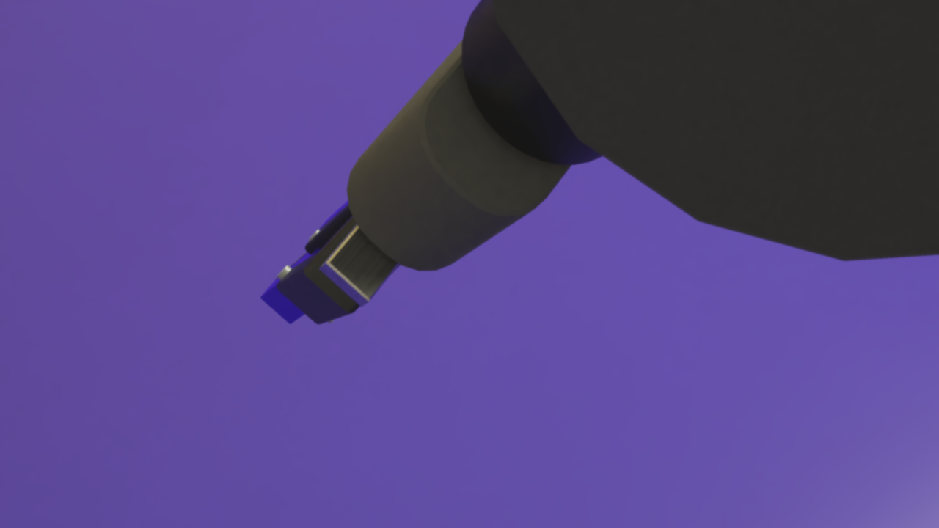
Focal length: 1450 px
How far apart, point to point, are pixel (x=775, y=174) and pixel (x=891, y=463)? In inches, please. Digits only.
21.4

How far apart, point to point, are pixel (x=41, y=292) and pixel (x=670, y=111)? In inches, please. Digits only.
25.0

How far apart, point to point, are pixel (x=45, y=354) and pixel (x=447, y=73)? In inches, please. Digits only.
19.6

